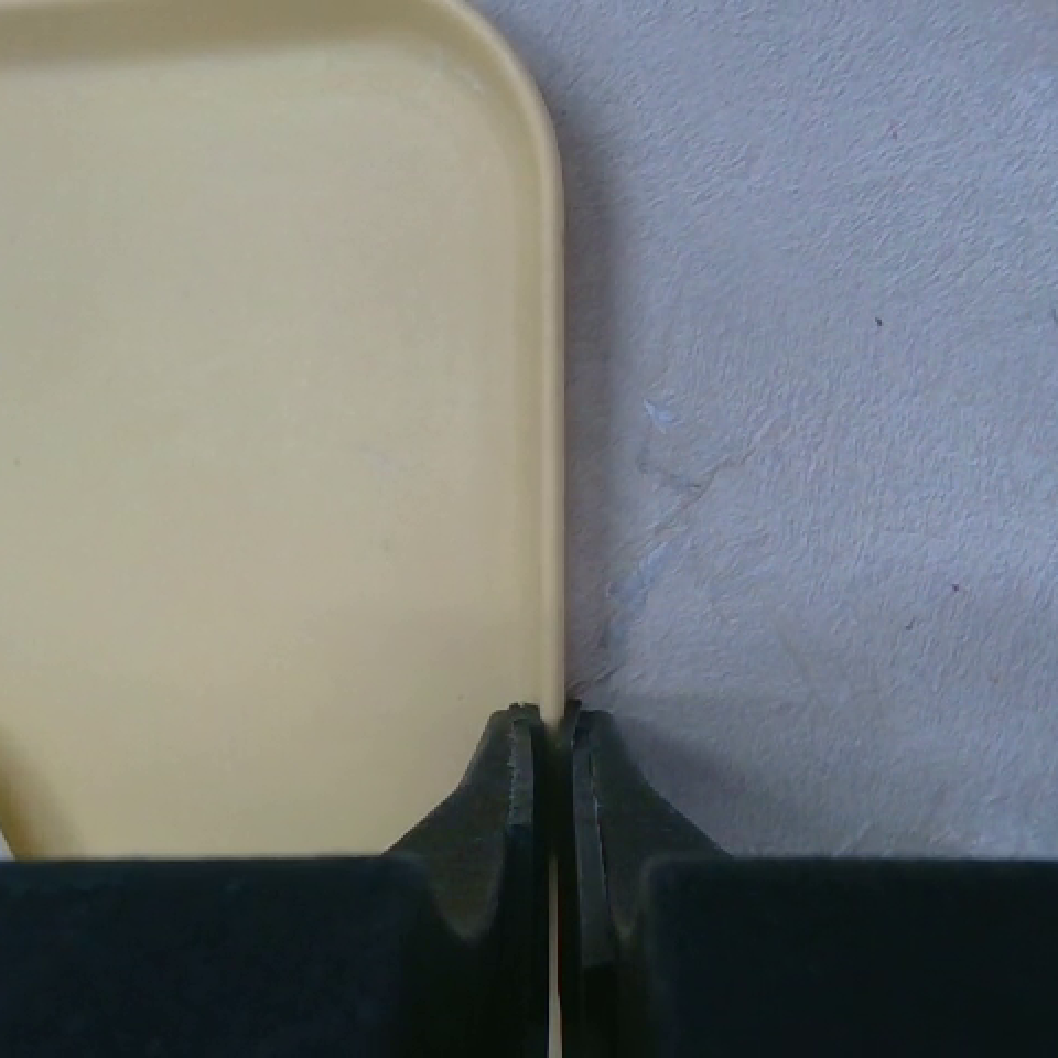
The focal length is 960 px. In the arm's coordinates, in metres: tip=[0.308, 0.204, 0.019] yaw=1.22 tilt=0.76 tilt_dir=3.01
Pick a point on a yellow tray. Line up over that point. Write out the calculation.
Yellow tray: pixel (89, 270)
Where the gripper would land: (566, 703)
Offset right in the picture ≈ -0.080 m
Offset up in the picture ≈ 0.071 m
Picture right, in the arm's axes = (cos(yaw), sin(yaw)) = (cos(1.22), sin(1.22)) = (0.344, 0.939)
Picture up, in the arm's axes = (-sin(yaw), cos(yaw)) = (-0.939, 0.344)
Move = offset right × picture right + offset up × picture up = -0.080 × (0.344, 0.939) + 0.071 × (-0.939, 0.344) = (-0.094, -0.051) m
New position = tip + move = (0.308, 0.204) + (-0.094, -0.051) = (0.214, 0.153) m
Distance to move = √((-0.094)² + (-0.051)²) = 0.107 m
Lined up already (within 0.02 m)? 0.107 ≥ 0.02, so no
